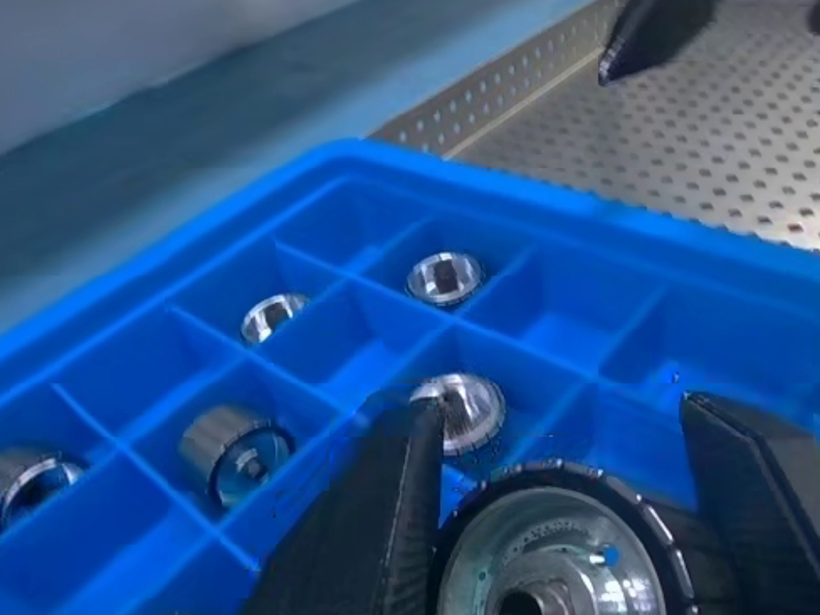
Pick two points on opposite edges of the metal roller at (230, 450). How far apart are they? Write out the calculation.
Actual size ~ 3.1 cm
Endpoints: (196, 476), (271, 420)
Apparent size = sqrt((271 - 196)**2 + (476 - 420)**2) = 94 px
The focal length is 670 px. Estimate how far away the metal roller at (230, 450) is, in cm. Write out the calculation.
Distance = focal length * actual size / apparent size = 670 * 3.1 / 94 = 22.1 cm
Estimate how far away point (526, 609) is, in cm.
8.1
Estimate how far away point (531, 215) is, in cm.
26.1
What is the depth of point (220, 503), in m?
0.23
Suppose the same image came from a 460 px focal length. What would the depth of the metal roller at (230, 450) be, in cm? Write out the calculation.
Distance = focal length * actual size / apparent size = 460 * 3.1 / 94 = 15.2 cm
